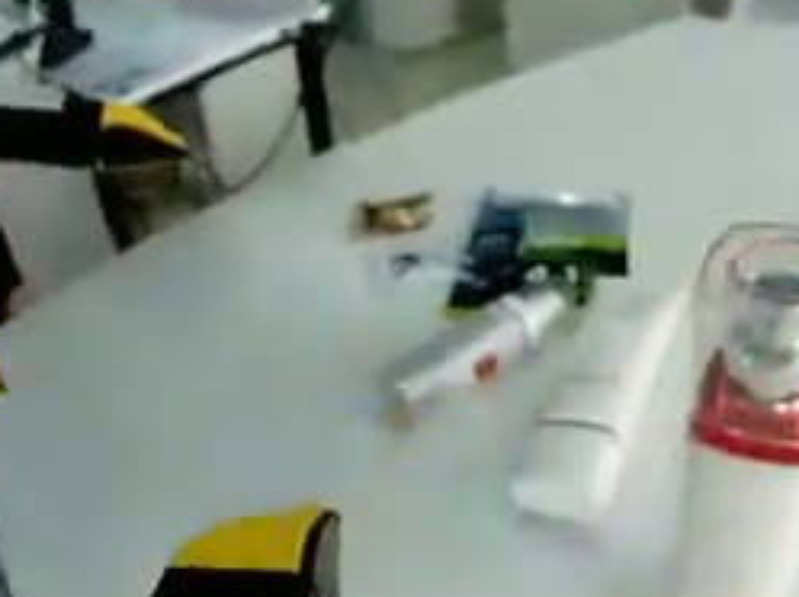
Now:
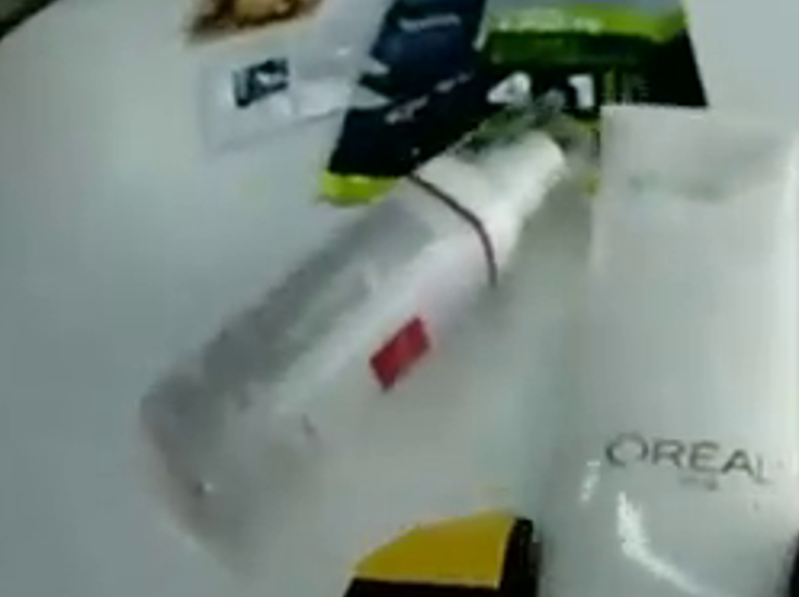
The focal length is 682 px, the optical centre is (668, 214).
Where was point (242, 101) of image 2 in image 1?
[396, 275]
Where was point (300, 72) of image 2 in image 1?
[425, 261]
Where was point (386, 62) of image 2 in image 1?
[473, 258]
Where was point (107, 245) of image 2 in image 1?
[327, 332]
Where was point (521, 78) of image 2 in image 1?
[541, 268]
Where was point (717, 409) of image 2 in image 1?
[597, 380]
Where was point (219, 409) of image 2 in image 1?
[412, 375]
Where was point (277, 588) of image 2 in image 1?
[421, 451]
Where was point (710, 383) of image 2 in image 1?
[597, 374]
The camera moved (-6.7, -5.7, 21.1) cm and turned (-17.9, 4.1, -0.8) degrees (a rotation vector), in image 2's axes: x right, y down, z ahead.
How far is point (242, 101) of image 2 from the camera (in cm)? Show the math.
Same point in image 1: (396, 275)
Lens distortion: too large to triangulate
Depth ≈ 20.4 cm
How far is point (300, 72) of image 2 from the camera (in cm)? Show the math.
Same point in image 1: (425, 261)
Lens distortion: too large to triangulate
Depth ≈ 21.6 cm
